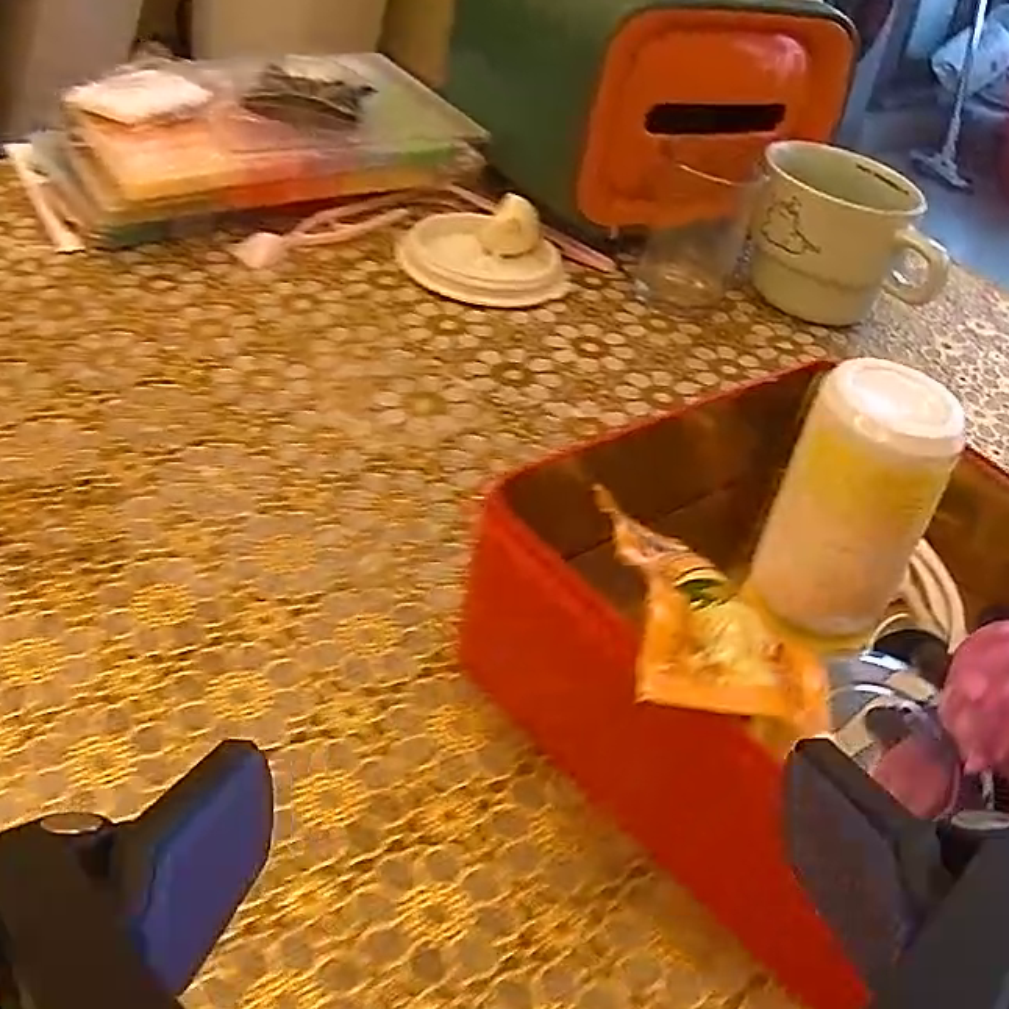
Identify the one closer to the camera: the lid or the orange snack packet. the orange snack packet
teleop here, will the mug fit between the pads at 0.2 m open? yes
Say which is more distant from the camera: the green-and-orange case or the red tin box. the green-and-orange case
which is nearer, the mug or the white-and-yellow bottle the white-and-yellow bottle
